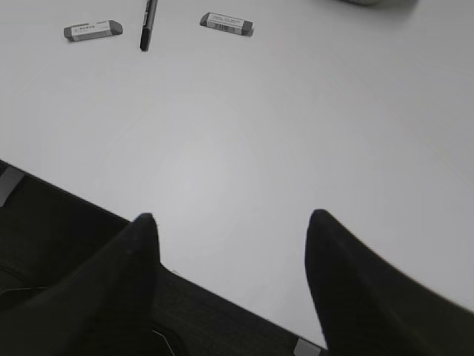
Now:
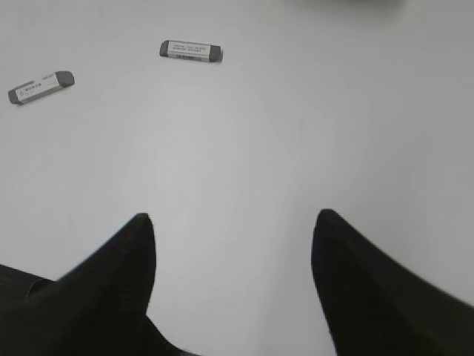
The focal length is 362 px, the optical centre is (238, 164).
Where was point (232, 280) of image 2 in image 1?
[233, 208]
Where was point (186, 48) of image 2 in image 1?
[223, 19]
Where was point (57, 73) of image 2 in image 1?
[110, 21]
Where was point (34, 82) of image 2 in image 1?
[89, 24]
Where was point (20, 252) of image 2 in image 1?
[33, 155]
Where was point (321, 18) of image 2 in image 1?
[339, 18]
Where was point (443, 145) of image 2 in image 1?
[443, 122]
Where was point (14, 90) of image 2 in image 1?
[70, 28]
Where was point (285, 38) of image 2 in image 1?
[308, 27]
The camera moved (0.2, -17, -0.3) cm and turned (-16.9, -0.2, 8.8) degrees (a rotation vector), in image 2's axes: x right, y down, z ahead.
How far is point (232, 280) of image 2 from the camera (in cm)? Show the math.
Match in image 1: (233, 208)
Lens distortion: small
With the camera's turn undone = (233, 208) rotated by (16.9, 0.2, -8.8) degrees = (233, 101)
Disparity in y = 101 − 280 = -179 px
Pixels from centre = 101 − 164 = -63 px
Depth = (focal length × move down − pixels from centre × move ahead) ÷ disparity = (362 × (-17) − (-63) × (-0.3)) ÷ (-179) = (-6154 − 18.9) ÷ (-179) = -6172.9 ÷ (-179) = 34.5 cm
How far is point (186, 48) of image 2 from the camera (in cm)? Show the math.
Match in image 1: (223, 19)
Lens distortion: small
With the camera's turn undone = (223, 19) rotated by (16.9, 0.2, -8.8) degrees = (186, -121)
Disparity in y = -121 − 48 = -169 px
Pixels from centre = -121 − 164 = -285 px
Depth = (focal length × move down − pixels from centre × move ahead) ÷ disparity = (362 × (-17) − (-285) × (-0.3)) ÷ (-169) = (-6154 − 85.5) ÷ (-169) = -6239.5 ÷ (-169) = 36.9 cm
